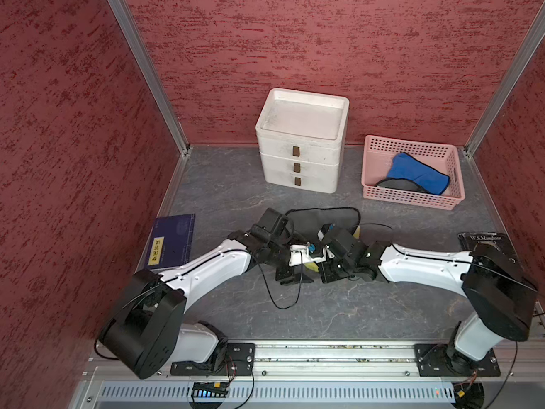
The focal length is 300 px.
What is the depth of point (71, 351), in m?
0.699
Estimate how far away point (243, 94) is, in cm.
107.5
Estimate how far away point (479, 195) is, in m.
1.094
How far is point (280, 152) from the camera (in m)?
0.968
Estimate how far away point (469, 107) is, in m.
1.130
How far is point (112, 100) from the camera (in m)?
0.837
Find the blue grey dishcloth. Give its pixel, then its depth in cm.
(406, 172), 114.1 cm
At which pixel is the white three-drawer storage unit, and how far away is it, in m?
(301, 134), 0.927 m
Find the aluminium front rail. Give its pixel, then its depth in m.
(275, 361), 0.767 m
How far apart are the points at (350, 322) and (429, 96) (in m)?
0.801
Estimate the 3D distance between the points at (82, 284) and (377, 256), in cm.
70.6
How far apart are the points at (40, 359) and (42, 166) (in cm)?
39.7
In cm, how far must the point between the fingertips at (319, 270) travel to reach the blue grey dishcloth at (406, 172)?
52.0
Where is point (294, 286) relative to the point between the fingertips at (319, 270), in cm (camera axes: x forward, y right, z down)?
1.3, -7.3, 5.0
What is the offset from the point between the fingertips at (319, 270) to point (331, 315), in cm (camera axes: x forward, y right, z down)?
-3.8, 3.3, 11.1
